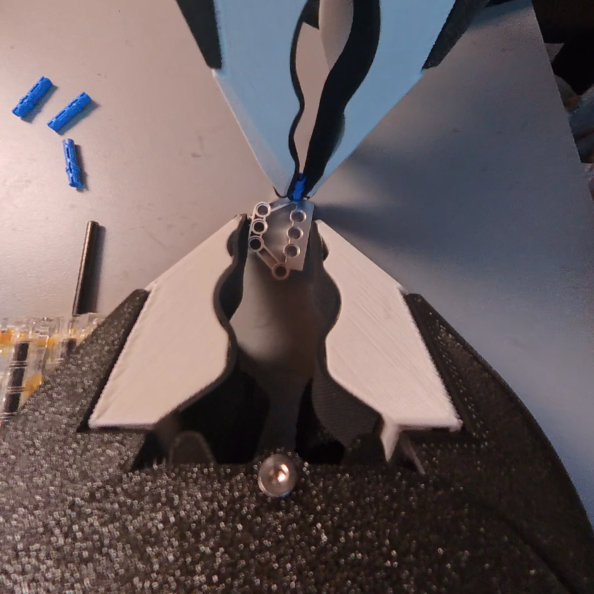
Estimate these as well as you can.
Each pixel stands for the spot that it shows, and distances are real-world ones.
Q: Say how far the spot at (389,116) is from the spot at (524,401).
A: ~5.7 in
Q: What's the camera depth reading for the spot at (417,152)?
A: ~6.5 in
Q: What's the distance from my viewpoint to the spot at (247,342)?
A: ~5.7 in
Q: Say whether the spot at (224,133) sits closer to the lens than the spot at (74,355) does.
A: no
Q: If I'm looking through this camera, how far away is the spot at (305,253)?
A: ~5.7 in
Q: Tell me the distance between the camera and the spot at (524,401).
A: ~5.9 in
Q: For the log: distance between the spot at (74,355) and the spot at (224,133)?
A: ~5.0 in
Q: What's the range from the camera to the spot at (389,116)?
A: ~6.6 in
